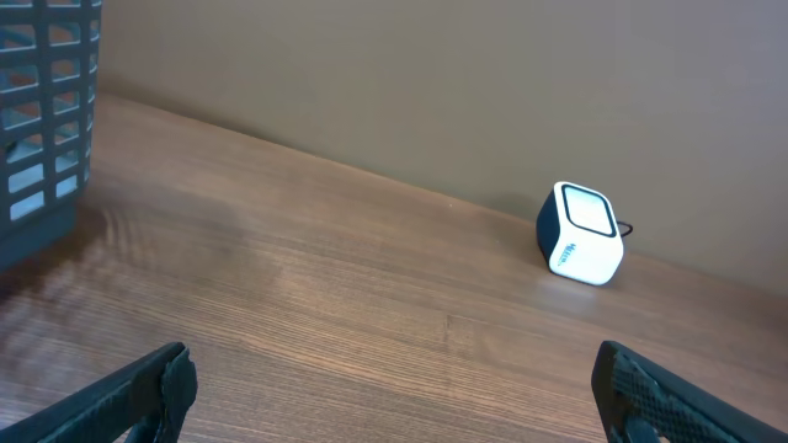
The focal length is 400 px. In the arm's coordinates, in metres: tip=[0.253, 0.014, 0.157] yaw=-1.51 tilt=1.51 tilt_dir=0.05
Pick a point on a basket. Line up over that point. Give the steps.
Basket: at (53, 96)
Going straight down, the gripper lands: below the picture
Offset right in the picture ≈ -0.222 m
Offset up in the picture ≈ 0.201 m
Picture right, in the arm's axes = (cos(yaw), sin(yaw)) = (cos(-1.51), sin(-1.51)) = (0.061, -0.998)
Picture up, in the arm's axes = (-sin(yaw), cos(yaw)) = (0.998, 0.061)
Move = offset right × picture right + offset up × picture up = -0.222 × (0.061, -0.998) + 0.201 × (0.998, 0.061) = (0.187, 0.234) m
New position = tip + move = (0.253, 0.014) + (0.187, 0.234) = (0.440, 0.248) m
Length of the move = √(0.187² + 0.234²) = 0.300 m
Lined up before the move (within 0.02 m)? 0.300 ≥ 0.02, so no
